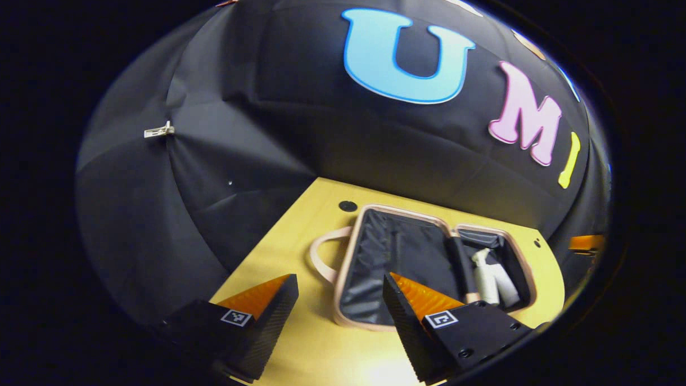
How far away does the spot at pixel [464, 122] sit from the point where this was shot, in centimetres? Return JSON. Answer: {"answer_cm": 35.4}
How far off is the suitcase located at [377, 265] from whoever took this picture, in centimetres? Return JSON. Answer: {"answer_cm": 29.3}
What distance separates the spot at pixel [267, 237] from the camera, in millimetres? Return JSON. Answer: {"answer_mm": 372}
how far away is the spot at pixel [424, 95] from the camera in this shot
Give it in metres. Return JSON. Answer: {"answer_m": 0.335}
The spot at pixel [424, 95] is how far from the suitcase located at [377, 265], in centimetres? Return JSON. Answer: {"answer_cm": 42.5}
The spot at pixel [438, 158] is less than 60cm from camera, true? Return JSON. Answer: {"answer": true}
